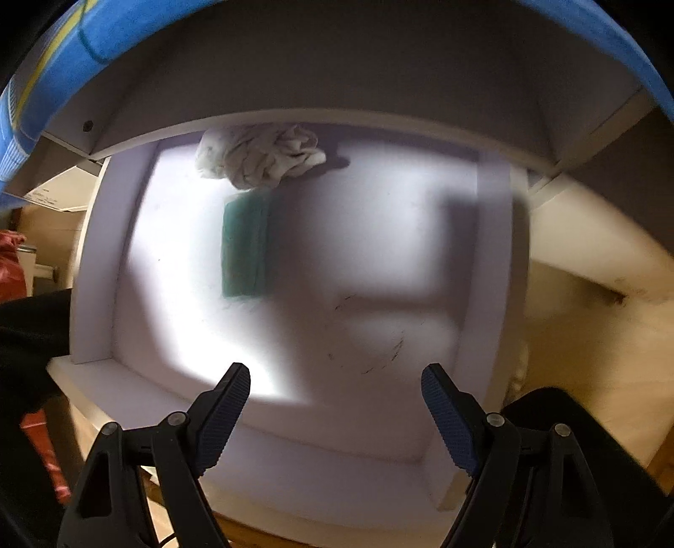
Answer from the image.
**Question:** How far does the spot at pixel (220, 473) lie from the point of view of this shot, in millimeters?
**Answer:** about 145 mm

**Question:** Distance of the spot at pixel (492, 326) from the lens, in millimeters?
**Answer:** about 147 mm

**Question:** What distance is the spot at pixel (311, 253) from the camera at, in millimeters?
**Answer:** about 218 mm

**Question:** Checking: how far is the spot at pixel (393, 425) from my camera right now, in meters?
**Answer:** about 0.202 m

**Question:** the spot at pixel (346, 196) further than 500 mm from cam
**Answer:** no

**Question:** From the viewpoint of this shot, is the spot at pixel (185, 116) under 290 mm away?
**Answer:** yes

